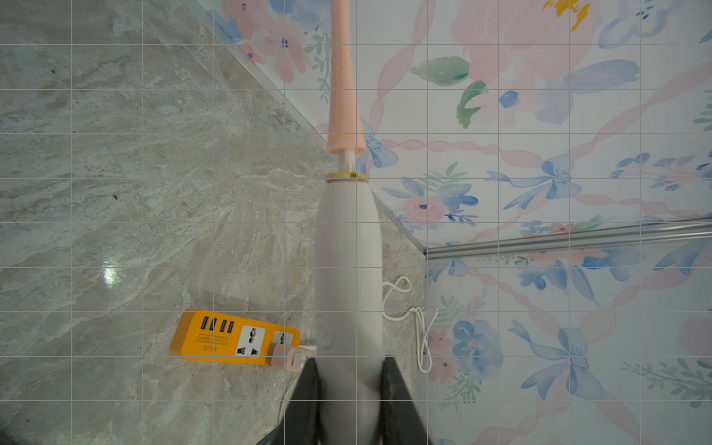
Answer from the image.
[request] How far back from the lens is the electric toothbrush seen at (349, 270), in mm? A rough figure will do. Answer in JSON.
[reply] {"value_mm": 74}
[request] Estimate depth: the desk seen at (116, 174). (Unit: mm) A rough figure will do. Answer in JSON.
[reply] {"value_mm": 263}
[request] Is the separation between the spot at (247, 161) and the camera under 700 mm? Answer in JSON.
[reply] {"value": true}
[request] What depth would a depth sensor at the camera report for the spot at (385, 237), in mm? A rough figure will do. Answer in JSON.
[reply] {"value_mm": 682}
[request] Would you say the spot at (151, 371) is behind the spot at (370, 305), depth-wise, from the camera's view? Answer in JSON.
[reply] {"value": true}
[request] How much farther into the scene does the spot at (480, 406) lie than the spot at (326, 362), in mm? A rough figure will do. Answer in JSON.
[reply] {"value_mm": 572}
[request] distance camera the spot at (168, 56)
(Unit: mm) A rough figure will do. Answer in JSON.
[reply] {"value_mm": 318}
